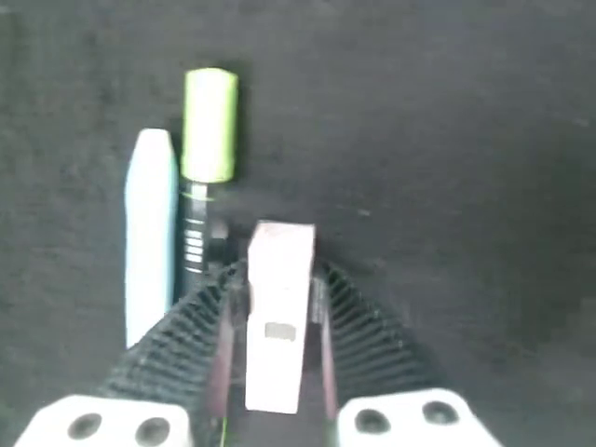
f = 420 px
How far is the highlighter seen at <209, 126> to the pale pink eraser block seen at <277, 317>?
a: 57mm
b: 40mm

a

Give me the depth of the spot at <519, 251>.
a: 260mm
b: 121mm

b

The highlighter seen at <209, 126> is how far from the camera?
a: 53mm
b: 106mm
c: 26mm

b

